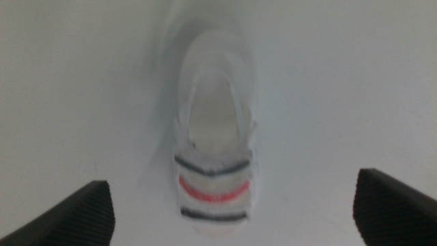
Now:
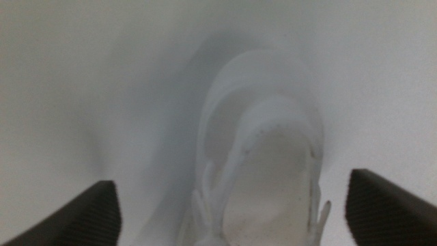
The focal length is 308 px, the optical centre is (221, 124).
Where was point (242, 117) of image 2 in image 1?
[211, 80]
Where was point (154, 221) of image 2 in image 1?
[158, 157]
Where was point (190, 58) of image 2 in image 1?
[174, 42]
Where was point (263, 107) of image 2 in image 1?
[223, 72]
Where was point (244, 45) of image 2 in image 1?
[208, 31]
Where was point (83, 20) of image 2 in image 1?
[103, 21]
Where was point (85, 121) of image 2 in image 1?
[108, 89]
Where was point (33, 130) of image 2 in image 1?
[74, 97]
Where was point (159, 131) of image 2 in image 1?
[157, 93]
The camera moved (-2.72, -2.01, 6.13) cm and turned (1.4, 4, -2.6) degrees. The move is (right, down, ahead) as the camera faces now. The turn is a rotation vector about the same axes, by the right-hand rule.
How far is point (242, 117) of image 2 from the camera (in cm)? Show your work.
Same point in image 1: (211, 80)
Lens distortion: small
Without the rotation = (211, 80) rotated by (-1.4, -4, 2.6) degrees = (191, 87)
Parallax in x = 191 − 242 = -51 px
Pixels from centre = 191 − 221 = -30 px
Depth = (focal length × move right − pixels from centre × move ahead) ÷ parallax = (308 × (-2.72) − (-30) × 6.13) ÷ (-51) = (-837.76 − (-183.9)) ÷ (-51) = -653.86 ÷ (-51) = 12.8 cm
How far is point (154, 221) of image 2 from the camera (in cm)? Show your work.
Same point in image 1: (158, 157)
Lens distortion: small
Without the rotation = (158, 157) rotated by (-1.4, -4, 2.6) degrees = (133, 162)
Parallax in y = 162 − 221 = -59 px
Pixels from centre = 162 − 124 = 38 px
Depth = (focal length × move down − pixels from centre × move ahead) ÷ parallax = (308 × (-2.01) − 38 × 6.13) ÷ (-59) = (-619.08 − 232.94) ÷ (-59) = -852.02 ÷ (-59) = 14.4 cm
